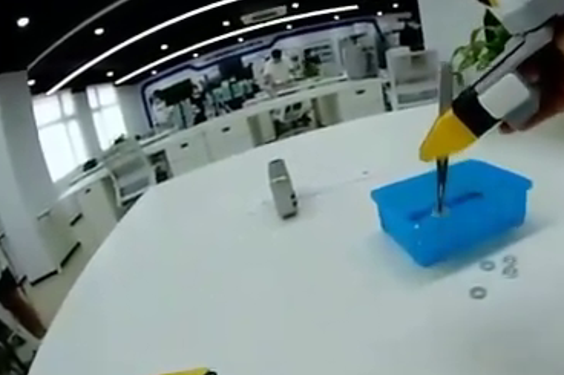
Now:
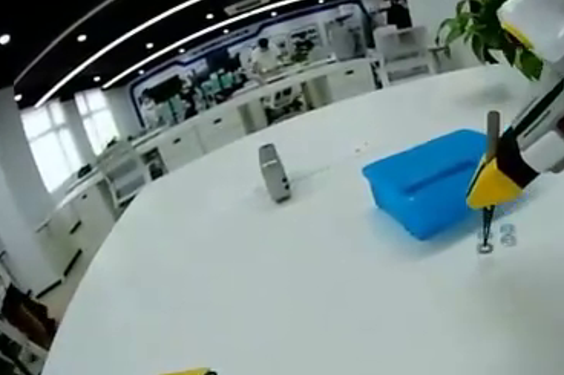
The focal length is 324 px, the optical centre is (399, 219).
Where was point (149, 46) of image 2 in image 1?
[164, 47]
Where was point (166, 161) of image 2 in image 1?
[172, 164]
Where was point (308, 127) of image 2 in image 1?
[317, 144]
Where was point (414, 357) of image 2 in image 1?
out of view
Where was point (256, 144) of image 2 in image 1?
[265, 158]
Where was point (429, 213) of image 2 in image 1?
[433, 240]
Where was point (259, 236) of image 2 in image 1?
[264, 250]
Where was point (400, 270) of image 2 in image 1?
[403, 294]
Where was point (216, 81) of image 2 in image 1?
[227, 89]
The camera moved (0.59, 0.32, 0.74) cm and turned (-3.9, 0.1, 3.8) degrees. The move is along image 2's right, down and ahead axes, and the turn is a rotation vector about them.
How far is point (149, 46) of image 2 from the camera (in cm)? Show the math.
Match in image 1: (164, 47)
Lens distortion: too large to triangulate
Depth ≈ 375.4 cm
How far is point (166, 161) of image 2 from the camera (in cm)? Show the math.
Match in image 1: (172, 164)
Lens distortion: too large to triangulate
Depth ≈ 212.7 cm
